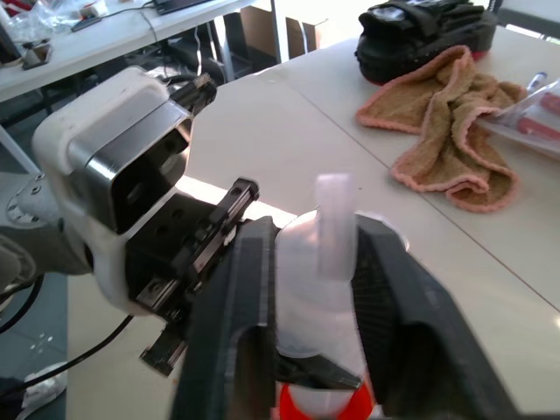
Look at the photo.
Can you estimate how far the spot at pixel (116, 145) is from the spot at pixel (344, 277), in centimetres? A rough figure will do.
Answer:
8 cm
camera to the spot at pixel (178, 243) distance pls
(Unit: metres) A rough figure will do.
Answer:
0.14 m
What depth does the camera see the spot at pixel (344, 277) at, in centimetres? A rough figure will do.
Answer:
9 cm
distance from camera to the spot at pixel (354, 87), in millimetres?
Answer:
562 mm
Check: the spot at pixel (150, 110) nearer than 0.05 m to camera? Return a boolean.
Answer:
False
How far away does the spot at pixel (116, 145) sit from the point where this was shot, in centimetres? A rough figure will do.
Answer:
11 cm
